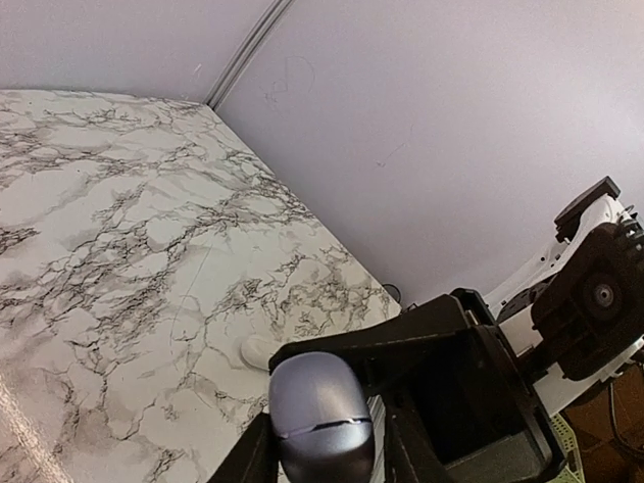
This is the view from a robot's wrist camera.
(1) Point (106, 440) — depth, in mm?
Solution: 209
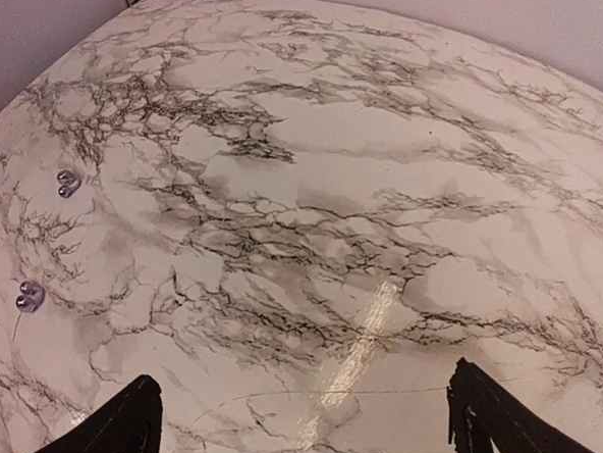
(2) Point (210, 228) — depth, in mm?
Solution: 270
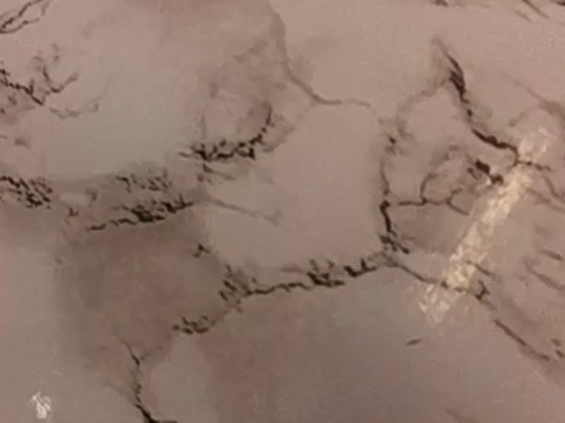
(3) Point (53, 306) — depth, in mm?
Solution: 120
